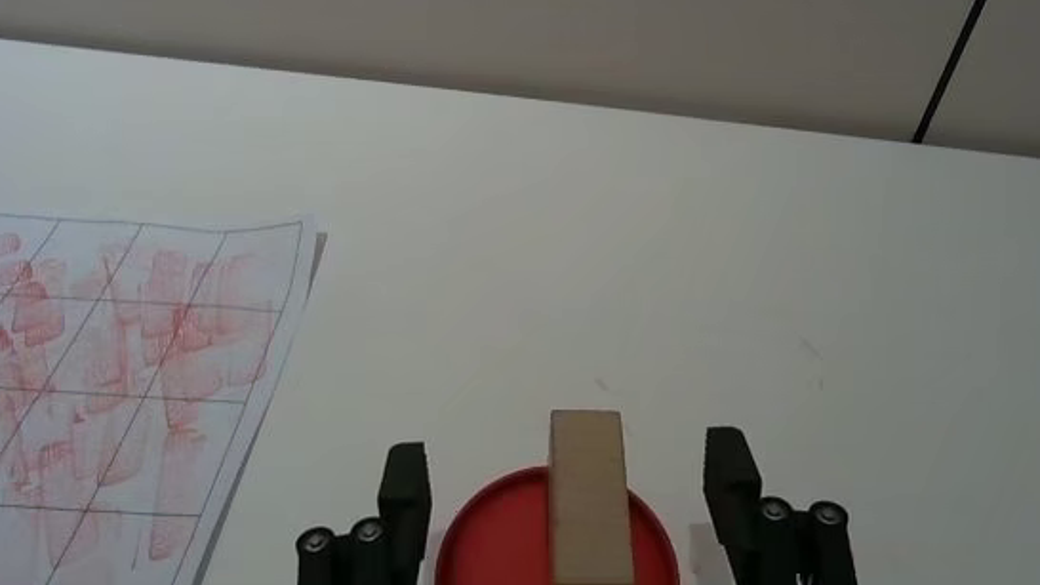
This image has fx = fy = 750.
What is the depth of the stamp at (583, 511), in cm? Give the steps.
Physical size ≈ 1.6 cm
Endpoints: (548, 513), (626, 509)
Apparent size = √((626 - 548)² + (513 - 509)²) = 78 px
Depth = focal length × physical size / apparent size = 750 × 1.6 / 78 = 15.4 cm
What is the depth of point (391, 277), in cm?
27.0
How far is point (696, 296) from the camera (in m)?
0.271
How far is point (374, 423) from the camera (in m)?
0.231
